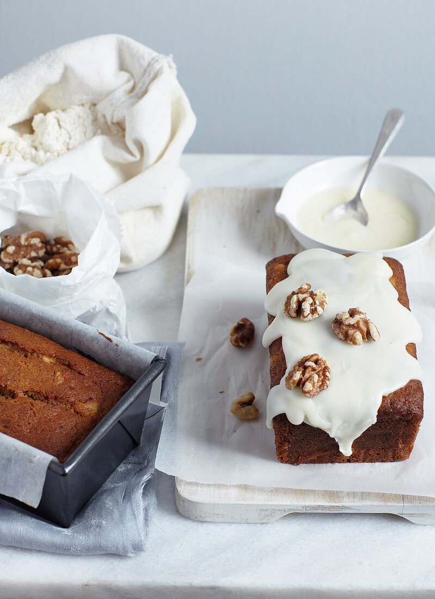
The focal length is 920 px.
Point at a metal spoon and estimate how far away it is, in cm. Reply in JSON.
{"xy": [377, 154], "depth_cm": 84.3}
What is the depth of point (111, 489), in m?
0.634
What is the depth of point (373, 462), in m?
0.642
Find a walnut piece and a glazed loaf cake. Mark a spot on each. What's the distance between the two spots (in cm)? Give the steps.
Walnut piece: pixel (354, 326), depth ≈ 62.7 cm
Glazed loaf cake: pixel (388, 415), depth ≈ 61.4 cm
Gap in the image plane ≈ 6.3 cm
Depth gap = 62.7 - 61.4 = 1.3 cm
Distance = sqrt(gap in the image plane^2 + depth gap^2) = sqrt(6.3^2 + 1.3^2) = 6.4 cm
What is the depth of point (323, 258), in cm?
70.3
